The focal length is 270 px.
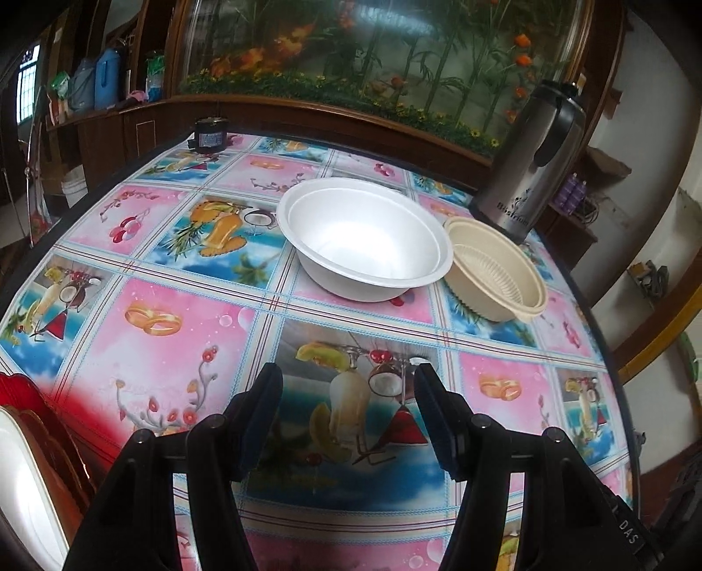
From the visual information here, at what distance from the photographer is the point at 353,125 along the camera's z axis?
3.136 ft

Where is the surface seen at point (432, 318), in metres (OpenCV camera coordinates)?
(0.076, 0.018, 0.233)

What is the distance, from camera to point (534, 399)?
19.9cm

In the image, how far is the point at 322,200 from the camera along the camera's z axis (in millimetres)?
244

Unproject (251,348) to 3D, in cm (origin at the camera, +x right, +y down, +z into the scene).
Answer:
(-6.5, 3.4, 17.2)

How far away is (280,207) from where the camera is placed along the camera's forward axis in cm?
19.5

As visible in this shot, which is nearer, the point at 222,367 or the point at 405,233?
the point at 222,367

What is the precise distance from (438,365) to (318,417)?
103mm

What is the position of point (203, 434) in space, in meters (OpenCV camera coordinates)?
(-0.043, 0.041, 0.065)

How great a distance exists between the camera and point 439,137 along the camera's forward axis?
39.39 inches

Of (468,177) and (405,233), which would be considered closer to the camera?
(405,233)

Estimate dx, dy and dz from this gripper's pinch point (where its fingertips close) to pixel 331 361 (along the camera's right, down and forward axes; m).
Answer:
(-0.011, 0.009, 0.051)

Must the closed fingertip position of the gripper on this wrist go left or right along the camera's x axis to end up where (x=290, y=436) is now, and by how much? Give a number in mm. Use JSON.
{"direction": "left", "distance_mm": 33}

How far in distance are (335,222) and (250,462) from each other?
22.7cm

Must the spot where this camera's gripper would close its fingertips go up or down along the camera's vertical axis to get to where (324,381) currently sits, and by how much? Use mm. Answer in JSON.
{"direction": "down", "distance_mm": 20}

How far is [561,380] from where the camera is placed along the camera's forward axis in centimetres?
22.4

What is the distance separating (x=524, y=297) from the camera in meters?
0.27

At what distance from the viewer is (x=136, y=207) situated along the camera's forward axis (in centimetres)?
23.5

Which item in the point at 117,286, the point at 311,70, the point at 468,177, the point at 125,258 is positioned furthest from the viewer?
the point at 468,177

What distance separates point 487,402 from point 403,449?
87mm

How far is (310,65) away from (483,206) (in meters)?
1.00

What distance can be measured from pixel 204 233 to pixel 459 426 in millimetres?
258

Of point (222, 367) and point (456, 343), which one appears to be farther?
point (456, 343)

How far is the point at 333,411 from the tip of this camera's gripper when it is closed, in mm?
46

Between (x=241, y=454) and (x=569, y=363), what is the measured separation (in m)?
0.36

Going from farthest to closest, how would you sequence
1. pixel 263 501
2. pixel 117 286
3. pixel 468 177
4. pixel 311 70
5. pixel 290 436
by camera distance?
pixel 468 177
pixel 311 70
pixel 117 286
pixel 290 436
pixel 263 501

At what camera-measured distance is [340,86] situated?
0.90 m
